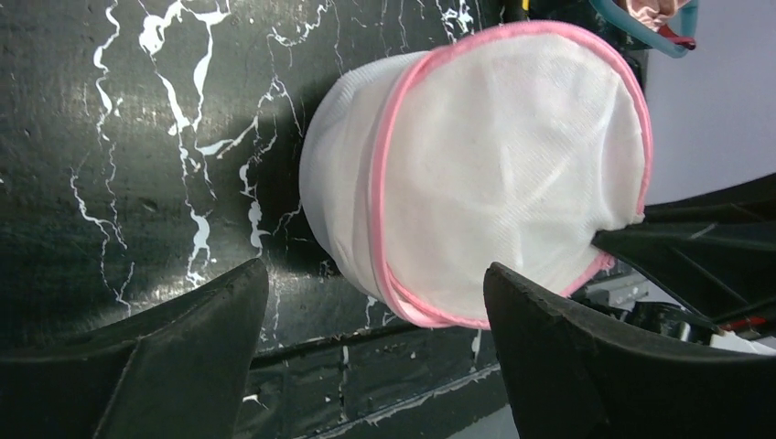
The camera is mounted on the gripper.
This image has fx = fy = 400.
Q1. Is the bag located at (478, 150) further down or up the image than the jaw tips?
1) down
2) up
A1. 2

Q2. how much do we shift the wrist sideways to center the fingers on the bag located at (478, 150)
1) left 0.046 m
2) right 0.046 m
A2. 2

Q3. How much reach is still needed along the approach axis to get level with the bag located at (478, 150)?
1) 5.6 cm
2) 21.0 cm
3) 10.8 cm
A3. 1

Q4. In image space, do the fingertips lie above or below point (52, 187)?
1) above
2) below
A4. 2

